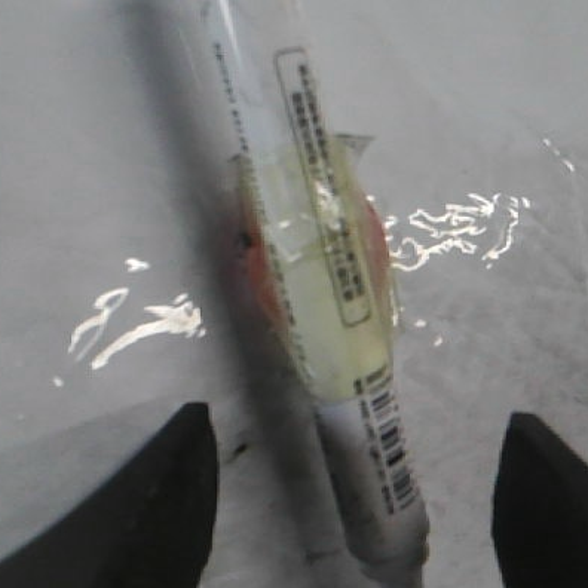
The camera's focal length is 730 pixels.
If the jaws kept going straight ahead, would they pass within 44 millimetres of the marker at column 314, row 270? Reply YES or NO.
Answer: YES
